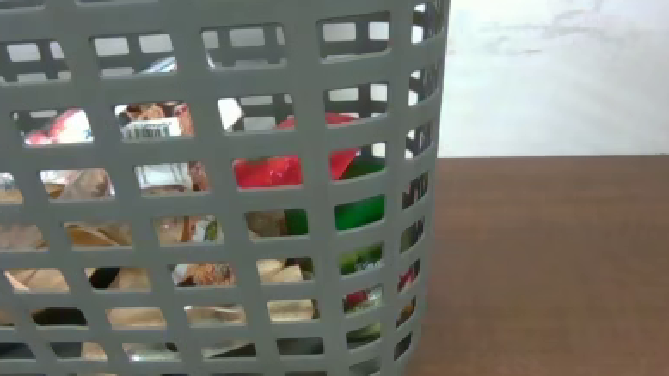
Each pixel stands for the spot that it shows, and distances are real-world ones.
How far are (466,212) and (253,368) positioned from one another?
0.292 meters

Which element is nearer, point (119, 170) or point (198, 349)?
point (119, 170)

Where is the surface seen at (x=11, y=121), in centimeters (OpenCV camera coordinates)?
(-11.4, -2.4, 20.8)

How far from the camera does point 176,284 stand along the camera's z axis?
248 millimetres

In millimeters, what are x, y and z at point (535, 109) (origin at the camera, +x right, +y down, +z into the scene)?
(213, -83, 581)

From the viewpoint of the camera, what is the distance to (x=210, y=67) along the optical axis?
19.0cm

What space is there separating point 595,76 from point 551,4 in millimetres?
88

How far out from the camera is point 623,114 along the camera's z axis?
0.566m

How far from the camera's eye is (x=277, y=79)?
18.9 cm

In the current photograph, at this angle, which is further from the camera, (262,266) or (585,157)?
(585,157)

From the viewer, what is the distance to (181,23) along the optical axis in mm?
182

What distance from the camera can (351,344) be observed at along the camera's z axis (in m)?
0.266

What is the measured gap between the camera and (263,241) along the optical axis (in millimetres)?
229

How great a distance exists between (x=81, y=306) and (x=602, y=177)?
18.93 inches

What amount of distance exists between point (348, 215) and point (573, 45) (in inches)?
16.56

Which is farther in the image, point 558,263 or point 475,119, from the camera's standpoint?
point 475,119

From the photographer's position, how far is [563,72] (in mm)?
559

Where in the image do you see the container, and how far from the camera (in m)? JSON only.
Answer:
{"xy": [415, 134], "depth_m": 0.226}
